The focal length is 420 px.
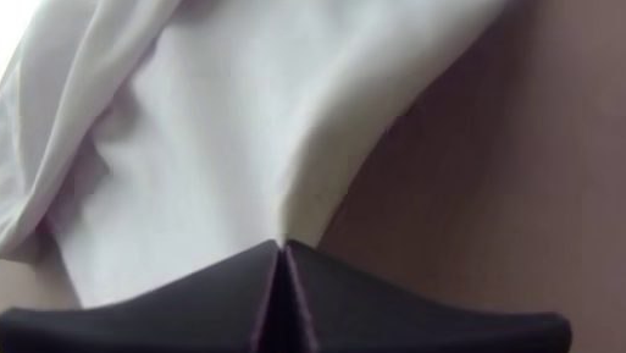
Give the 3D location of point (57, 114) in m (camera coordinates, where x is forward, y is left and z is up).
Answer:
(0.234, 0.164, 0.038)

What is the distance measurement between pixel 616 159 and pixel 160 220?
219 millimetres

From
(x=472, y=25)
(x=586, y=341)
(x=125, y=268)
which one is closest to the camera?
(x=586, y=341)

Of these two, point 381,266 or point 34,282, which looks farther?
point 34,282

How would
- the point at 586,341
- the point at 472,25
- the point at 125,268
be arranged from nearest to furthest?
the point at 586,341
the point at 472,25
the point at 125,268

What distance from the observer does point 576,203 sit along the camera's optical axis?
0.147 m

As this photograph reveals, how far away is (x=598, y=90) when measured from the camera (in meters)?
0.152

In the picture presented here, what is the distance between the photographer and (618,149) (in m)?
0.144

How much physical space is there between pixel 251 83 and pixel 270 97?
0.016 metres

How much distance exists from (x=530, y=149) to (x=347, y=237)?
3.39 inches

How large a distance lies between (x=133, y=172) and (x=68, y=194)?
6.4cm

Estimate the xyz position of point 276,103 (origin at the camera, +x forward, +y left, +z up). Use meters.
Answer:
(0.197, 0.017, 0.035)

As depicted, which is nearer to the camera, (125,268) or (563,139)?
(563,139)

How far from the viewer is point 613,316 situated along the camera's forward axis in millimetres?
130

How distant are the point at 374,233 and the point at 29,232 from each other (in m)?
0.233

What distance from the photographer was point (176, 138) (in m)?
0.212

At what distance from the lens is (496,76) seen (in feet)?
0.560

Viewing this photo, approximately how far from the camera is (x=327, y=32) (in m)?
0.197

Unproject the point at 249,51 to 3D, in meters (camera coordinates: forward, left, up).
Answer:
(0.215, 0.033, 0.066)

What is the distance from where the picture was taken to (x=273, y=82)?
0.658 feet

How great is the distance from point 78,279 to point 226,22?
0.596 ft

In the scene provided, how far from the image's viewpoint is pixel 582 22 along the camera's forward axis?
0.522ft

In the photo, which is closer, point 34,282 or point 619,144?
point 619,144
